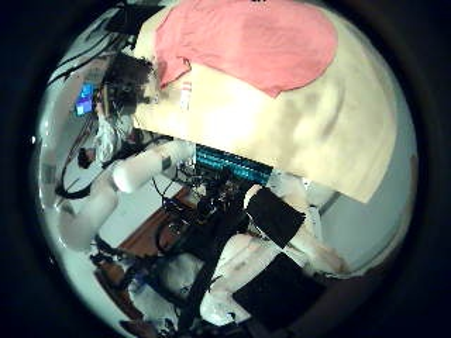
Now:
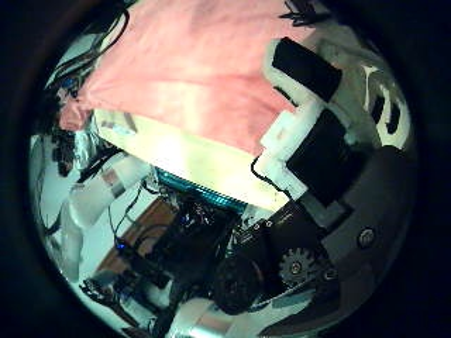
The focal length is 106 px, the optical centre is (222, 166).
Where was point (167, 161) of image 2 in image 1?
[216, 139]
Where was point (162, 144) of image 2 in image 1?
[215, 126]
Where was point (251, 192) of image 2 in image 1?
[275, 156]
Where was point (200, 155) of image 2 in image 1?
[243, 132]
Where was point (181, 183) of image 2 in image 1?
[217, 162]
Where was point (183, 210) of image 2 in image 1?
[221, 180]
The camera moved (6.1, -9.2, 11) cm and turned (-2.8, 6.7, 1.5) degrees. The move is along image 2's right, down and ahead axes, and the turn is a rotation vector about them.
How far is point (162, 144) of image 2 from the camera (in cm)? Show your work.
Match in image 1: (215, 126)
Lens distortion: too large to triangulate
Estimated depth ~ 19.9 cm
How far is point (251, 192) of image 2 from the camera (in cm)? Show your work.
Match in image 1: (275, 156)
Lens distortion: small
Corrected for the turn = (275, 156) rotated by (2.8, -6.7, -1.5) degrees = (260, 150)
Shift in y = 150 - 192 = -42 px
Pixels from centre = 150 - 166 = -16 px
Depth = (focal length * move down - pixels from centre * move ahead) / shift = (106 * (-9.2) - (-16) * 11) / (-42) = (-975.2 - (-176)) / (-42) = -799.2 / (-42) = 19.0 cm
